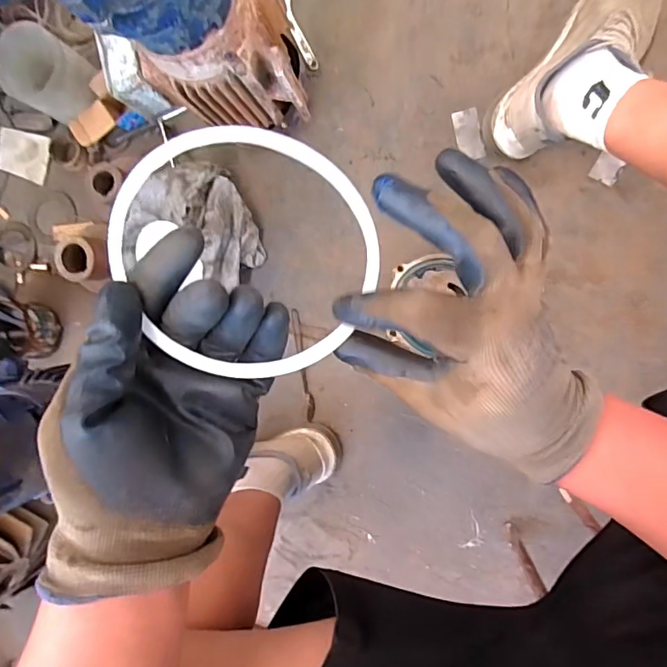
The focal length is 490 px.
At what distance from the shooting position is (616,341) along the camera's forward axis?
2.445 feet

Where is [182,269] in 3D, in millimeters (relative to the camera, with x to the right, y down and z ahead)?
(-75, -32, 254)

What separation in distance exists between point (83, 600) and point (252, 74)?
594 mm

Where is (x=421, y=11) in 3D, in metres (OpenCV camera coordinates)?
(0.144, -0.518, 0.789)

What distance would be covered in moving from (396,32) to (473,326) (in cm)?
73.7

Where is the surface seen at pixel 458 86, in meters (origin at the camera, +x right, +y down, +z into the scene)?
(0.202, -0.394, 0.777)

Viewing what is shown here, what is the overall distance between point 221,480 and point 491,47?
2.586 feet

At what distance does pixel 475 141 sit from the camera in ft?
2.555

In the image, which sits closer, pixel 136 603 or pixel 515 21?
pixel 136 603

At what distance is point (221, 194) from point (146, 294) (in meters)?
0.593

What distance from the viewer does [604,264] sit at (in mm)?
745

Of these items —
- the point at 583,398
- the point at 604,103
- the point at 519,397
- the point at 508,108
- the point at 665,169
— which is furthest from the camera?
the point at 508,108

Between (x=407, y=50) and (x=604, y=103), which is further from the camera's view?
(x=407, y=50)

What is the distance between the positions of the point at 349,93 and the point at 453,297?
688mm

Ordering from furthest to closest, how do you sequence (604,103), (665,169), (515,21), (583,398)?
(515,21)
(604,103)
(665,169)
(583,398)

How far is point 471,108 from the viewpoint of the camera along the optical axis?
775mm

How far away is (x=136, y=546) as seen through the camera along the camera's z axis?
248 millimetres

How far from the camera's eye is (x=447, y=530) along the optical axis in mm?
801

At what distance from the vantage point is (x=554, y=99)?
639 millimetres

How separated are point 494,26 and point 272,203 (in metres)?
0.449

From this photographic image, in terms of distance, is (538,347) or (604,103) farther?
(604,103)

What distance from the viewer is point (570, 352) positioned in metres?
0.750

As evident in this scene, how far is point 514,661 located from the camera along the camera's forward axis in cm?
36.0
